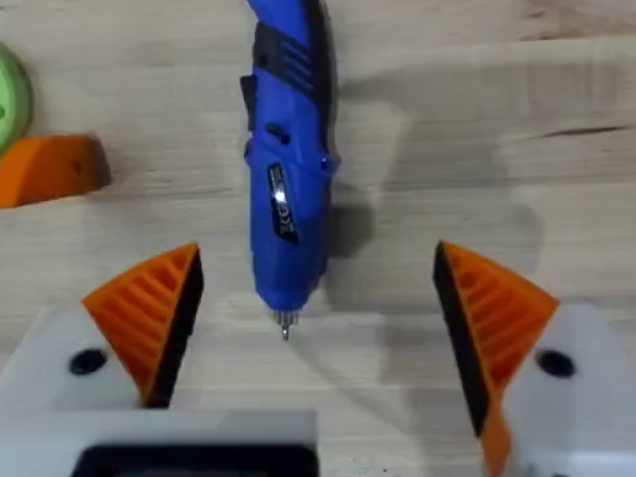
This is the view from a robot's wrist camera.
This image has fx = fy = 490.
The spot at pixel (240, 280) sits 35.1 cm from the camera.
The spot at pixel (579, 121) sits 31.6 cm from the camera.
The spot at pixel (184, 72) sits 32.5 cm from the camera.
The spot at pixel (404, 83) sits 31.8 cm from the camera.
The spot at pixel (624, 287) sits 33.5 cm from the camera.
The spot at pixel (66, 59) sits 32.8 cm from the camera.
